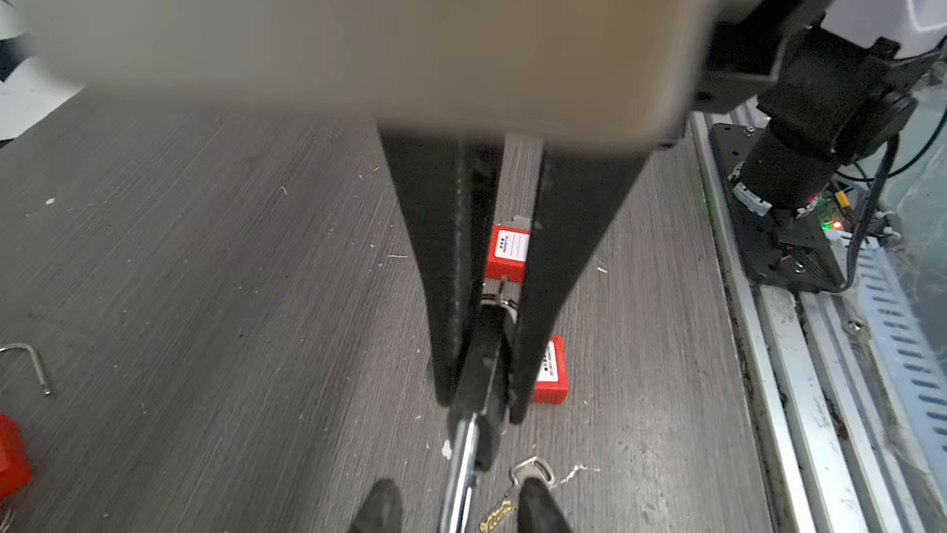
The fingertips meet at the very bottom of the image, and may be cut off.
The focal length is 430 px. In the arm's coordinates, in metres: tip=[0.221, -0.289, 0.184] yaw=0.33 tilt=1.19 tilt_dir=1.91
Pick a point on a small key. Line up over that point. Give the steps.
Small key: pixel (495, 519)
Going straight down, the gripper lands at: (451, 508)
Error right in the picture ≈ 0.022 m
Error up in the picture ≈ 0.034 m (measured parallel to the ground, though from here the point appears below the landing spot)
Picture right, in the arm's axes = (cos(yaw), sin(yaw)) = (cos(0.33), sin(0.33)) = (0.946, 0.324)
Picture up, in the arm's axes = (-sin(yaw), cos(yaw)) = (-0.324, 0.946)
Move = error right · picture right + error up · picture up = 0.022 · (0.946, 0.324) + 0.034 · (-0.324, 0.946) = (0.010, 0.039) m
New position = tip + move = (0.221, -0.289) + (0.010, 0.039) = (0.231, -0.250) m
Distance to move = √(0.010² + 0.039²) = 0.040 m
Lined up before moving (within 0.02 m)? 0.040 ≥ 0.02, so no
